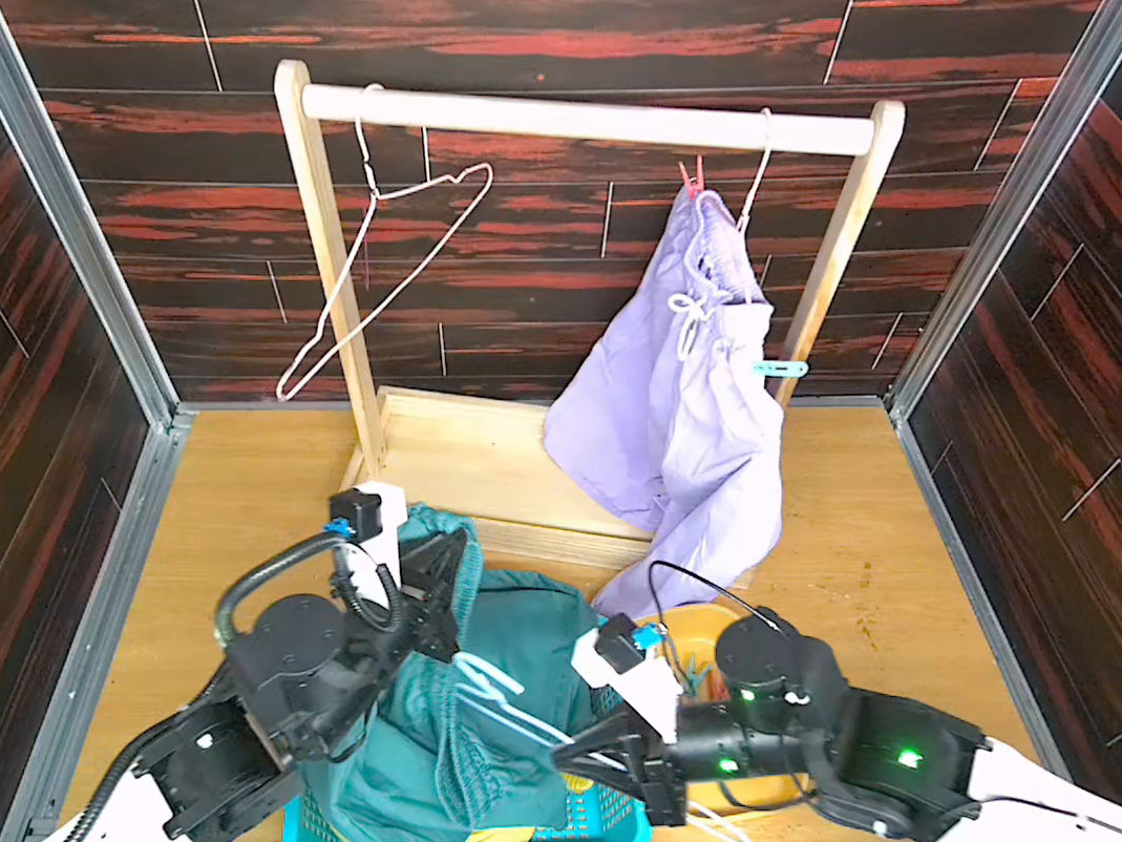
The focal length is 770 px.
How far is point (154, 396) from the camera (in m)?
1.220
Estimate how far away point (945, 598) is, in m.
1.017
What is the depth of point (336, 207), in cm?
81.9
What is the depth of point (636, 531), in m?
1.072
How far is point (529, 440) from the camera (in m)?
1.155
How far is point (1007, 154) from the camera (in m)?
0.938
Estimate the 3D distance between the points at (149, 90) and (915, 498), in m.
1.134
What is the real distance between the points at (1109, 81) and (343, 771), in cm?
106.7
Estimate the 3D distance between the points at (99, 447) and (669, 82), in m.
0.867
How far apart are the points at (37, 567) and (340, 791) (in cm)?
55.1
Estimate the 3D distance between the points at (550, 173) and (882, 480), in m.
0.656
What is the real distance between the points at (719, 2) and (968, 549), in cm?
80.6
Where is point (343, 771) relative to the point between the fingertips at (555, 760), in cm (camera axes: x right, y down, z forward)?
-17.3, 1.2, 1.0
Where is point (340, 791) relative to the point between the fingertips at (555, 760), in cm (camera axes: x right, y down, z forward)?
-17.5, 2.8, 0.8
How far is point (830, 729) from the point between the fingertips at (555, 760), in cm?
21.9
